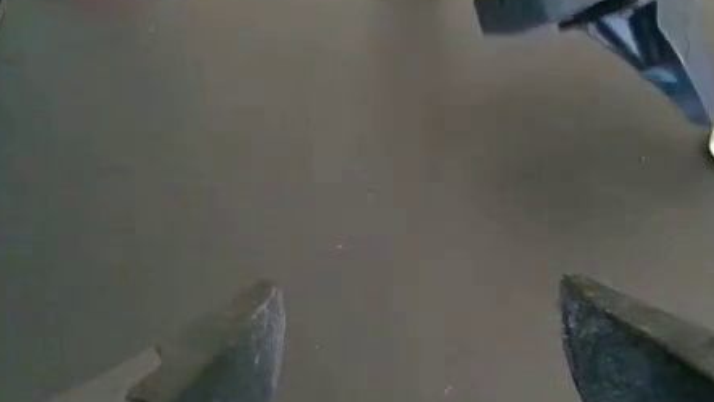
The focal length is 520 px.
Can you tell how far the surface at [52, 144] is from the camera (inches)? I'd estimate 13.5 inches.
The surface at [485, 343] or the surface at [29, 220], which one's closer? That would be the surface at [485, 343].
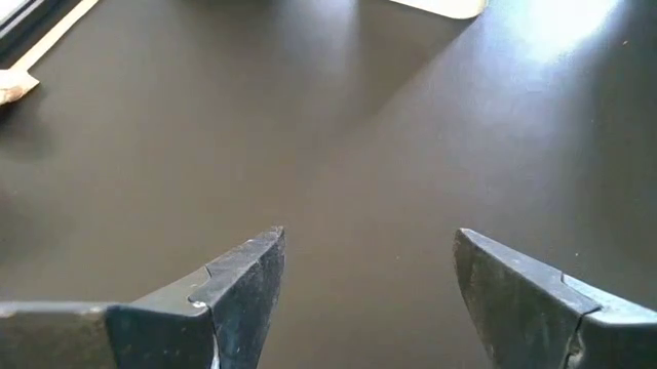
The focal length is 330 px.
Can you tell how far the surface at [69, 49] is from the camera (inches)? I'd estimate 11.5 inches.
The surface at [363, 304] or the surface at [20, 162], which one's closer? That would be the surface at [363, 304].
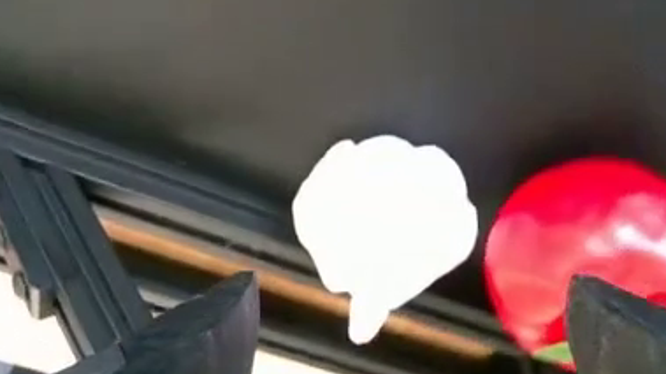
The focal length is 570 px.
Can you tell how far the surface at [550, 11] is from the camera (inches)? I'd estimate 6.4 inches.
The surface at [215, 357] or the surface at [652, 271], which one's closer? That would be the surface at [215, 357].
